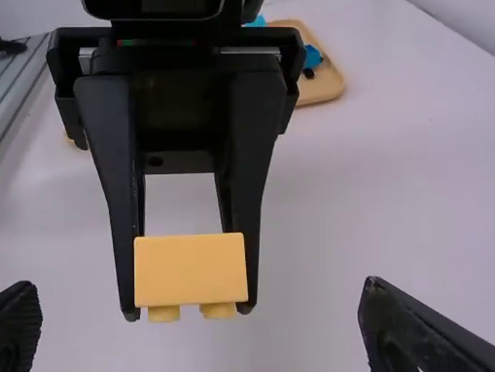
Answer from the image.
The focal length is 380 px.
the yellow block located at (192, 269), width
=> Approximately 0.019 m.
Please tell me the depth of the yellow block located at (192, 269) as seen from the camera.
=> Approximately 0.109 m.
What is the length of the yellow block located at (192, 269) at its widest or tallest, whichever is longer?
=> Approximately 0.032 m.
